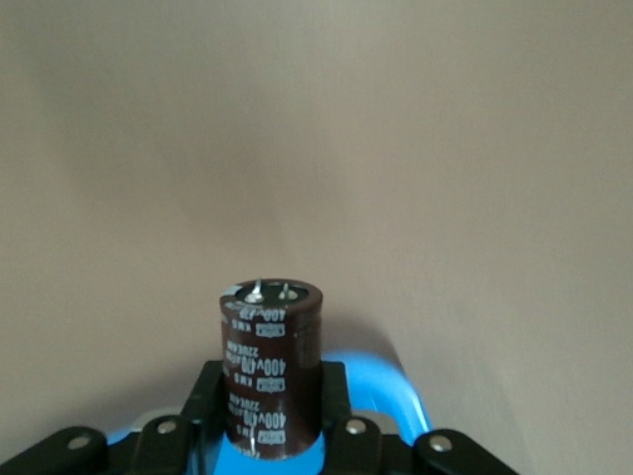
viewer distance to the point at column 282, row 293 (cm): 14.2
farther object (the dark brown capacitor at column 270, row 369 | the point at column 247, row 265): point at column 247, row 265
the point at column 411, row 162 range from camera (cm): 25.6
